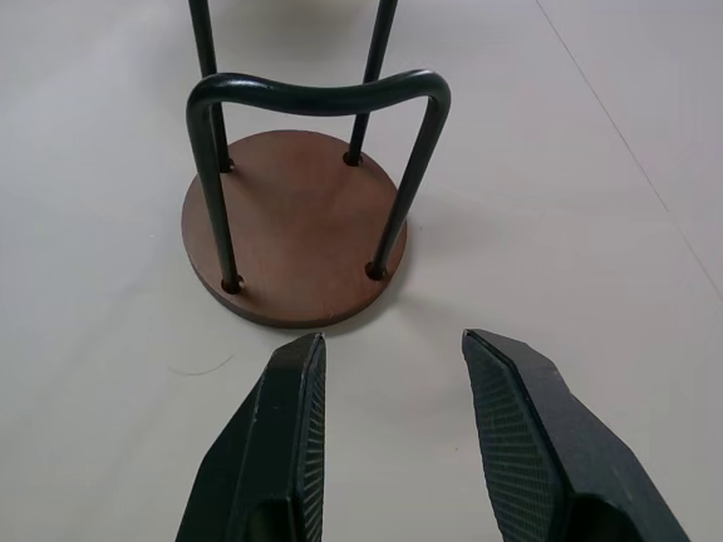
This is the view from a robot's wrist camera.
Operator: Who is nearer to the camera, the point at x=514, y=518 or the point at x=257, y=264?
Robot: The point at x=514, y=518.
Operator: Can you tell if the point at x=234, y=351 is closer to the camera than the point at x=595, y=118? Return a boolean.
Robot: True
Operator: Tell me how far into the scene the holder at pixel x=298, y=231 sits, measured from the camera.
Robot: Roughly 225 mm.
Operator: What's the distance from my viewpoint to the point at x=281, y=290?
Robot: Roughly 210 mm.
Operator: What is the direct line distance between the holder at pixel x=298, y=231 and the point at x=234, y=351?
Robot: Roughly 60 mm.
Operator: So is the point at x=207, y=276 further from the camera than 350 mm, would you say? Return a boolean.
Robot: False
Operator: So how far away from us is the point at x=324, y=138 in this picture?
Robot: Roughly 253 mm.
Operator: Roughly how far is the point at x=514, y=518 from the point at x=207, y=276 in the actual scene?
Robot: Roughly 164 mm.
